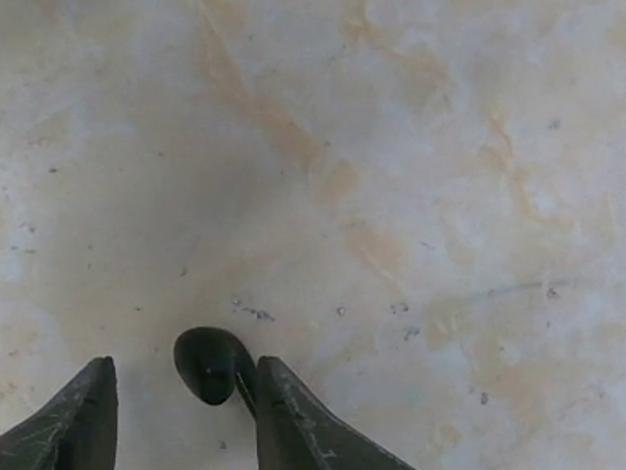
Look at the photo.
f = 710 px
From where this photo was taken, how far away is the tiny black earbud seen at 208,361 in inches?
About 6.3 in
Which one is farther, camera-wise: the surface at 132,254 or the surface at 447,324?
The surface at 447,324
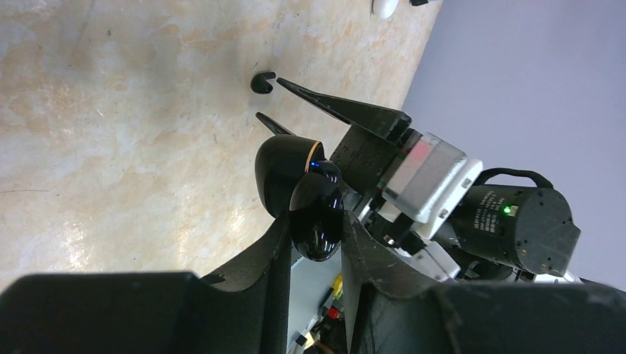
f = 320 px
From where this photo was taken, how far away is the glossy black rounded case seen at 315,210 in inches?
About 5.0 in
Which one is farther, camera-wise: the surface at 469,162 or the surface at 275,268?
The surface at 469,162
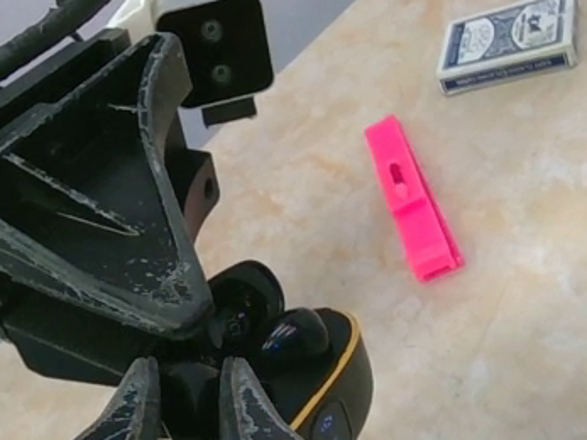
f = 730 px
From where this photo was taken, how far away is the surface at 151,303 in inches?
About 6.5 in
Which one is farther, camera-wise: the charging case seen at 325,381 or the surface at 83,115?
The surface at 83,115
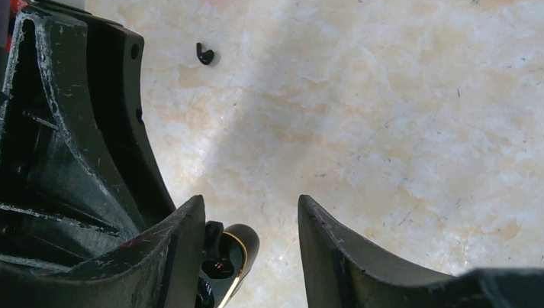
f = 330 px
From where this photo was taken, how far away is the surface at 497,152 in inches?
About 11.5 in
